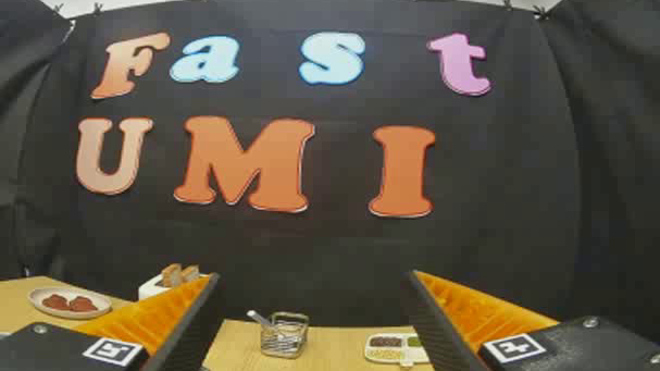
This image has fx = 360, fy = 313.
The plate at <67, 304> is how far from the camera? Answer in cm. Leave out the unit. 70.3
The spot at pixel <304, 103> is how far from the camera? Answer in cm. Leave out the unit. 103.1
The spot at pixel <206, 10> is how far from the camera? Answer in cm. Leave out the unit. 106.2
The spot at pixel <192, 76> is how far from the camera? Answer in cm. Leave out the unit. 103.7
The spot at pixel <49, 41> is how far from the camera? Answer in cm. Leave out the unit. 92.6
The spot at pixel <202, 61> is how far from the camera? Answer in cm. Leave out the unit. 104.3
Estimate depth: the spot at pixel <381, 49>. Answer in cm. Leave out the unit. 104.8
